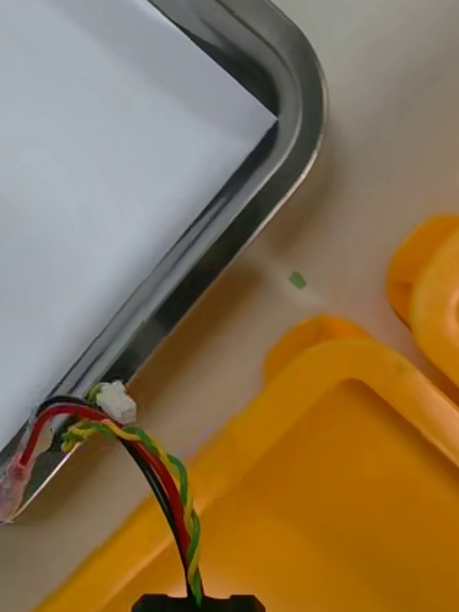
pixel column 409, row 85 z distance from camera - 236 millimetres
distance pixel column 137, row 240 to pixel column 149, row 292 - 23 millimetres
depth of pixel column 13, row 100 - 236 millimetres
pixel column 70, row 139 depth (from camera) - 239 millimetres
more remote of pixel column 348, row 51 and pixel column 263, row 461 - pixel column 263, row 461
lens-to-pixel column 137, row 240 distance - 247 millimetres
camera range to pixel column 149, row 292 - 245 millimetres
